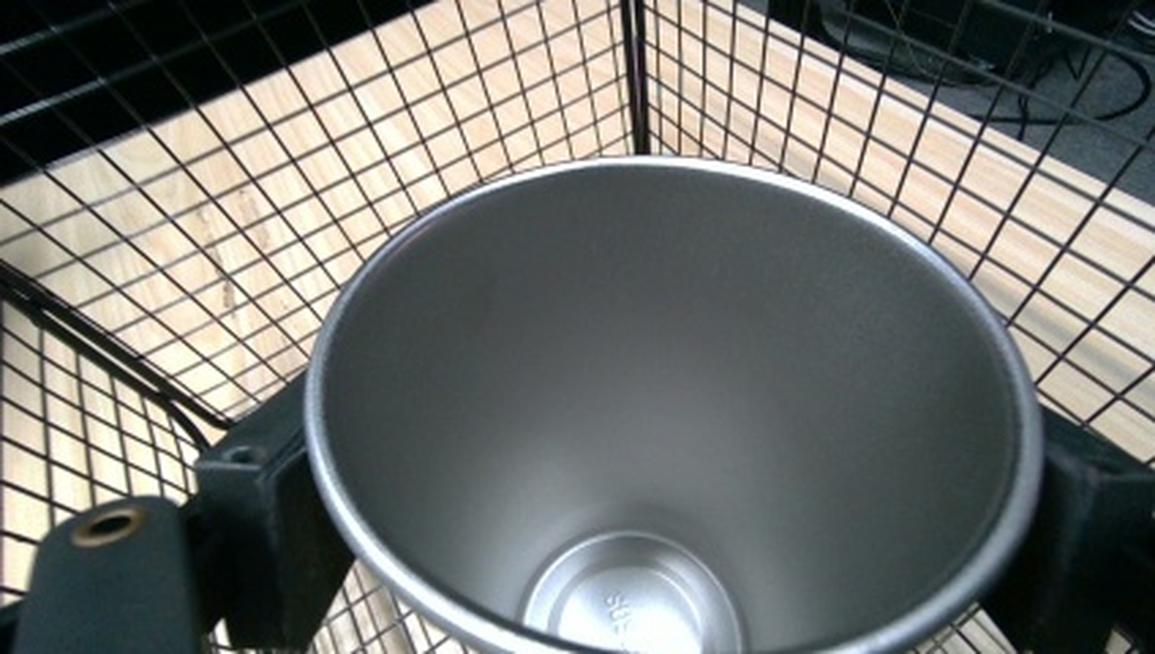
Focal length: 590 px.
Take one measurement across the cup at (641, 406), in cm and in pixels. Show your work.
True size ≈ 8.1 cm
Opposite edges: (306, 406), (1036, 406)
Size in pixels = 1036 - 306 = 730 px
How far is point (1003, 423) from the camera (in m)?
0.068
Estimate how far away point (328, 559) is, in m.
0.074
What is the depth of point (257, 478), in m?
0.060
